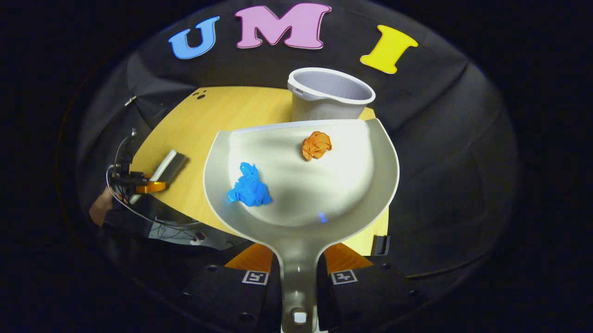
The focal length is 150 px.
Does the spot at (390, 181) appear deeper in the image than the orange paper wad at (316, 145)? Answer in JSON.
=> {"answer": false}
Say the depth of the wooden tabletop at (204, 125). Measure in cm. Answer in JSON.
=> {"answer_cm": 43.4}
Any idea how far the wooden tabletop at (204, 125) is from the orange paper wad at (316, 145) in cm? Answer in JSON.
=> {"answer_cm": 47.5}
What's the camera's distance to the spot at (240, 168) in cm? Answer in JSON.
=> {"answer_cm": 16.8}
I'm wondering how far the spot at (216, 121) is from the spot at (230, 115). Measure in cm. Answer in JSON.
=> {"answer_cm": 5.8}
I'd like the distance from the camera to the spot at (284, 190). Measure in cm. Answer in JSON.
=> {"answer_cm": 15.5}
